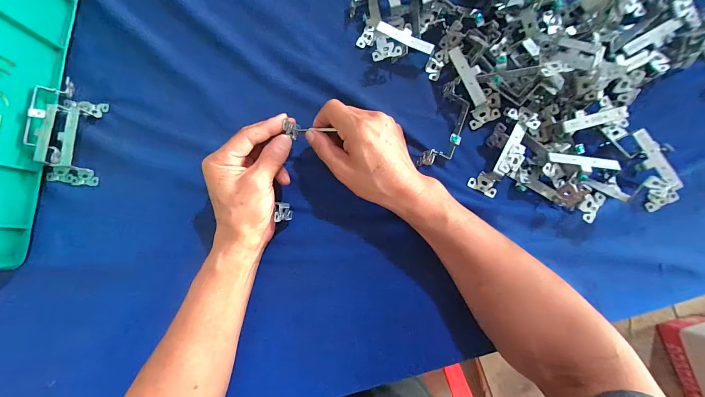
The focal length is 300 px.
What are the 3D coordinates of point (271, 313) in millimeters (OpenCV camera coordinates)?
(-93, 132, 343)

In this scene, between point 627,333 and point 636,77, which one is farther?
point 627,333

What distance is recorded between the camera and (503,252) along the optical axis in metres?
0.278

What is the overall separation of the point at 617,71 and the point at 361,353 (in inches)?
15.74

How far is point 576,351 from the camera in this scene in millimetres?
248

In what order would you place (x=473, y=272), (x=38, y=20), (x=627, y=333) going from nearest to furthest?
(x=473, y=272)
(x=38, y=20)
(x=627, y=333)

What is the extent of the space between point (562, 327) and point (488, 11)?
33.9 cm

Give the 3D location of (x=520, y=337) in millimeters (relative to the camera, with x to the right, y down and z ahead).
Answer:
(154, 127, 275)

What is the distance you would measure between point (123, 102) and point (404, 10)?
14.59 inches

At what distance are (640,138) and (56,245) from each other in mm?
676

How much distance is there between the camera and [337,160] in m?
0.301

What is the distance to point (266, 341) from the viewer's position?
1.115 feet

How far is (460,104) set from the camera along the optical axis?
35.9 cm

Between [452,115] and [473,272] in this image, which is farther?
[452,115]

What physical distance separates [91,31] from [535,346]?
0.625 meters

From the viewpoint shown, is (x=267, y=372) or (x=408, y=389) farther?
(x=408, y=389)

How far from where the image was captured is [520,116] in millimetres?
323

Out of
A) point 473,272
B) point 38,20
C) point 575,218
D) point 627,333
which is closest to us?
point 473,272

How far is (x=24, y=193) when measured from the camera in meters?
0.355

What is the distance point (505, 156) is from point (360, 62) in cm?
20.2

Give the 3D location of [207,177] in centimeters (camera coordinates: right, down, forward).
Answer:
(-13.9, -2.0, 28.8)

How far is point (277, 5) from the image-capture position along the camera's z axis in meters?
0.392

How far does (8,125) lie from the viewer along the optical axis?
0.337 m
